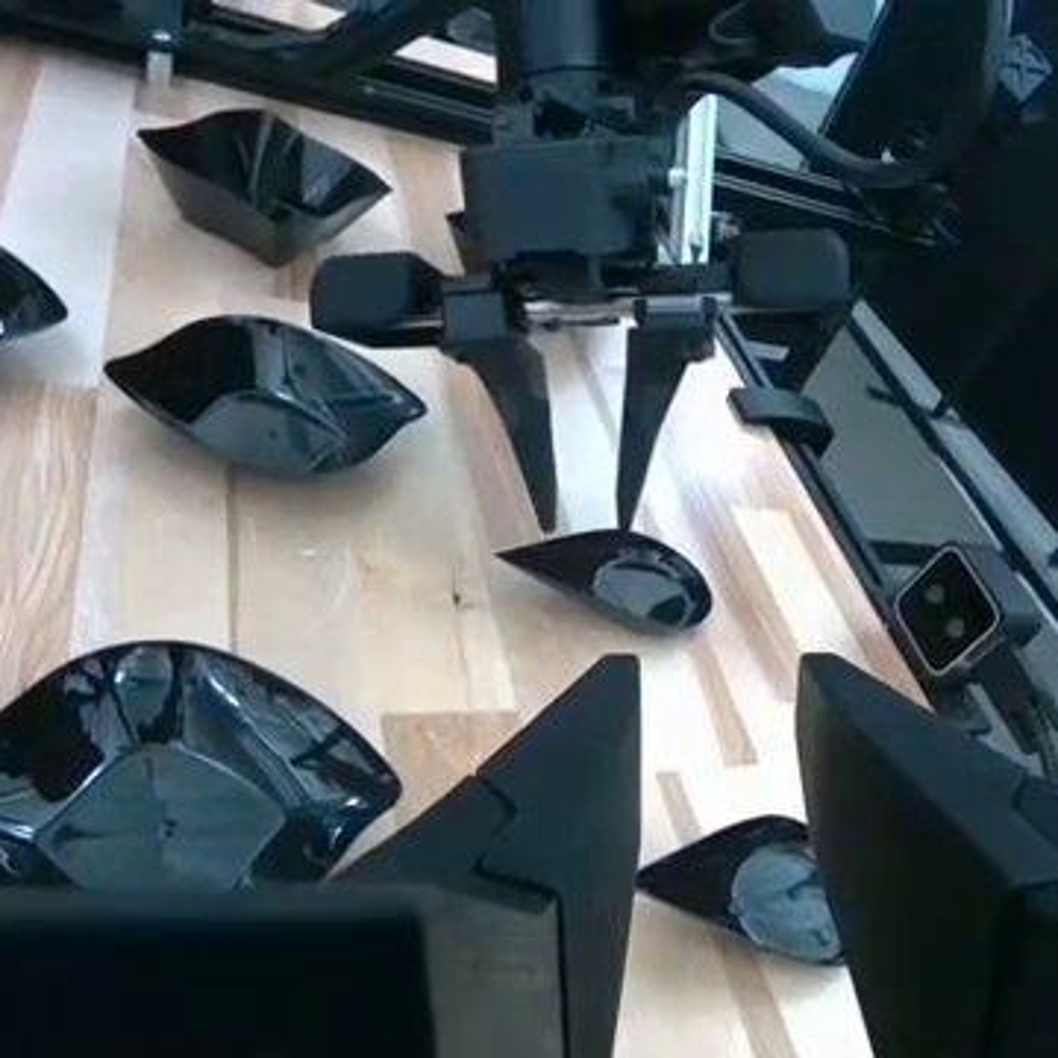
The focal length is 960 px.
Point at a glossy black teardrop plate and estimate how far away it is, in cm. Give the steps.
Pixel: (257, 386)
Opposite edges: (147, 350), (386, 440)
Size in pixels = sqrt((386 - 147)^2 + (440 - 350)^2) = 255 px
Real size: about 9.1 cm
Depth = focal length * real size / size in pixels = 960 * 9.1 / 255 = 34.3 cm
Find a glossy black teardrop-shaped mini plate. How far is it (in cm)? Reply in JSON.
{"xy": [166, 774], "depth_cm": 24.1}
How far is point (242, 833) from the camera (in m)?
0.243
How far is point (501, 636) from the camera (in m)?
0.344
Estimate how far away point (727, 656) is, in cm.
38.1
